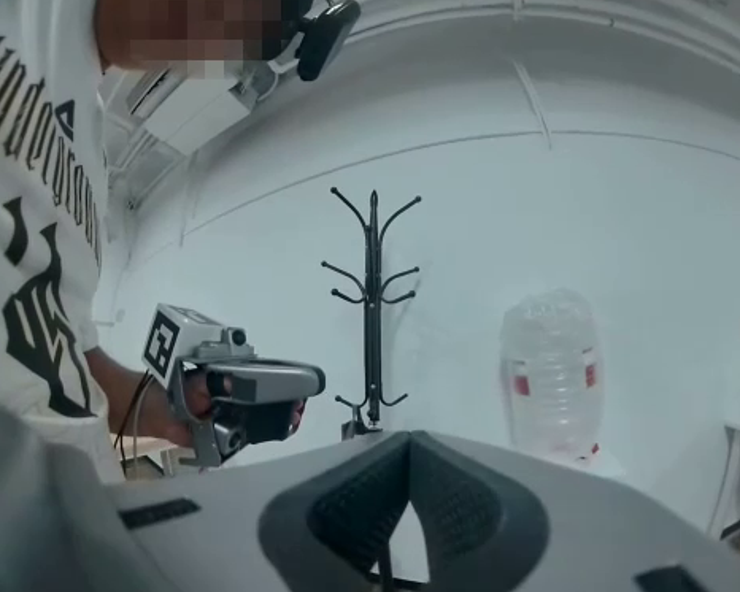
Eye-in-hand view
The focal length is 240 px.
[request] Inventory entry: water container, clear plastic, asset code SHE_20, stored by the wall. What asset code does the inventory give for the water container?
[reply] SHE_20
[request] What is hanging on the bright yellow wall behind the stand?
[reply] The wall is white, not yellow, and nothing is hanging on it behind the stand.
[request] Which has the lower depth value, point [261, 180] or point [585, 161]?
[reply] Point [585, 161].
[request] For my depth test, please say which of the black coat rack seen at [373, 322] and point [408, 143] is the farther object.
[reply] Point [408, 143].
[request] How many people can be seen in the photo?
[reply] There is one person.
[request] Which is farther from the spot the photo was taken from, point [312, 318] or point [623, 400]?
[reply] Point [312, 318].
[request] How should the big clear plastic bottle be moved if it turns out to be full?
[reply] With both hands, keeping it upright
